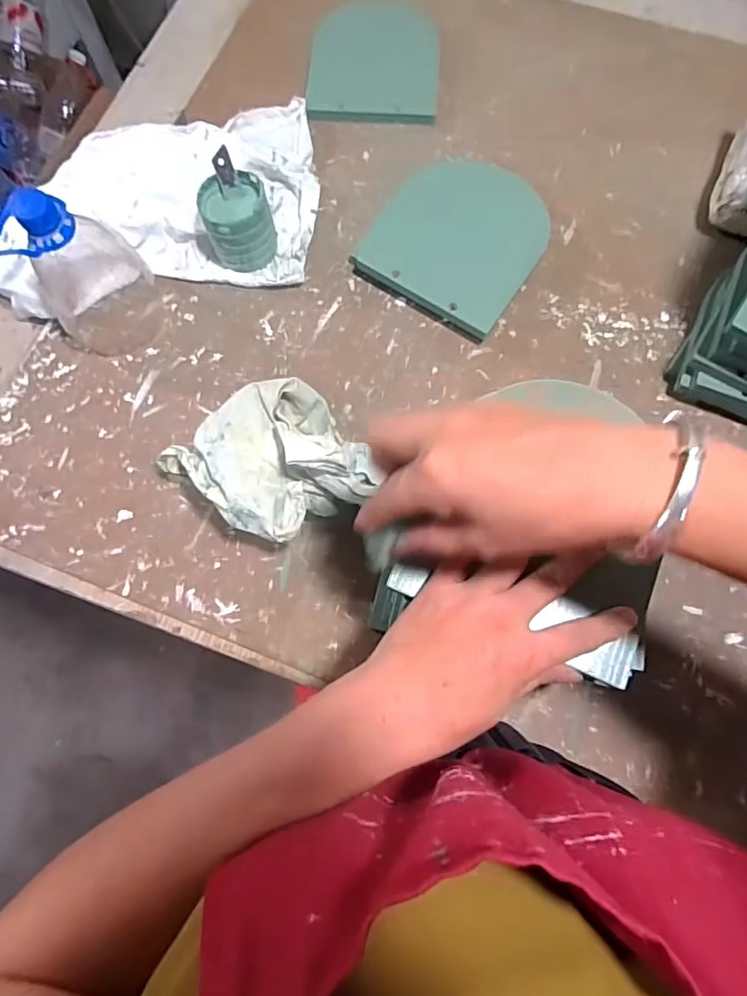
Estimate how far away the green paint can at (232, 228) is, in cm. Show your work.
Edge pixels: (215, 174), (246, 274)
Physical span ≈ 10.2 cm
Span in the image = sqrt((246 - 215)^2 + (274 - 174)^2) = 105 px
Focal length ≈ 530 px
Distance = focal length * physical span / span in the image = 530 * 10.2 / 105 = 51.5 cm
